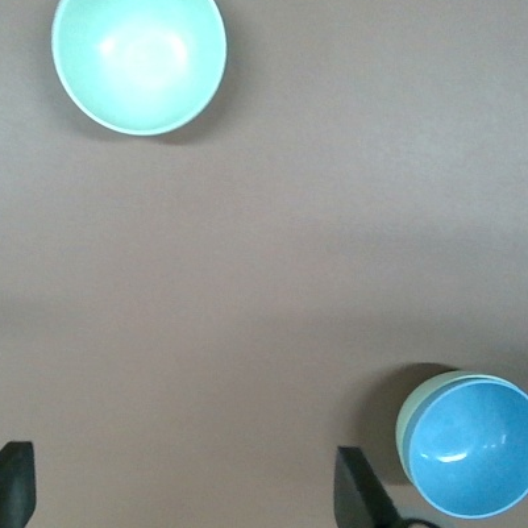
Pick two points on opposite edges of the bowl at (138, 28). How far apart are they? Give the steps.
Real size ~ 13.6 cm
Opposite edges: (52, 47), (225, 47)
Size in the image = 225 - 52 = 173 px
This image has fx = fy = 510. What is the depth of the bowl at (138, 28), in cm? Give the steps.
Depth = focal length * real size / size in the image = 510 * 13.6 / 173 = 40.1 cm
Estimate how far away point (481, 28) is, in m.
0.458
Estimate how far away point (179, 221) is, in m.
0.481
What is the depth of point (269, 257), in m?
0.491
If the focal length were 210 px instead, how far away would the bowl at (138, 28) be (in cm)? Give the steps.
Depth = focal length * real size / size in the image = 210 * 13.6 / 173 = 16.5 cm
